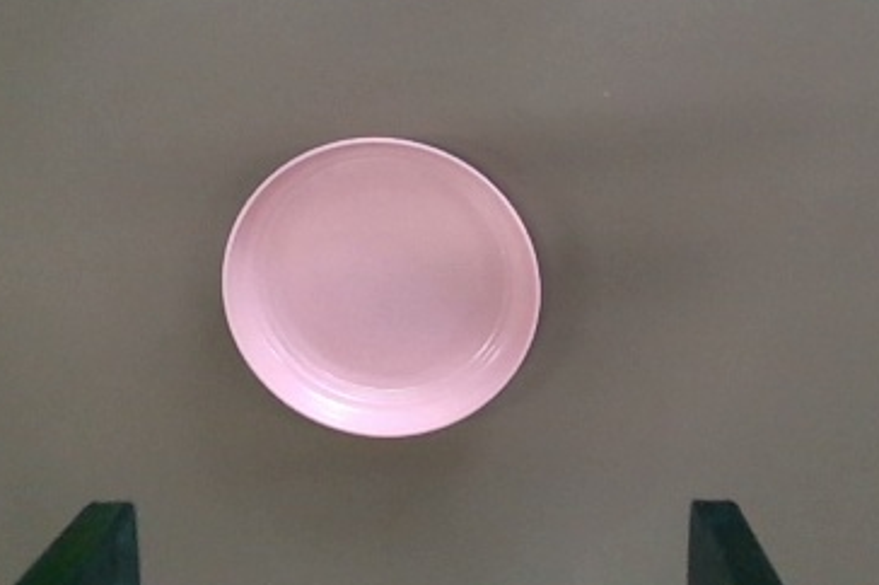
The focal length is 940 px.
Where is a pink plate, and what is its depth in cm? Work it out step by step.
Position in the image: (385, 284)
Edge pixels: (223, 287), (539, 287)
Size in the image = 539 − 223 = 316 px
Actual size ≈ 19.8 cm
Distance from the camera = focal length × actual size / size in the image = 940 × 19.8 / 316 = 58.9 cm
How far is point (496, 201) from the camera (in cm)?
57.4
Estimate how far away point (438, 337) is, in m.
0.612
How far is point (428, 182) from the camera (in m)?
0.585
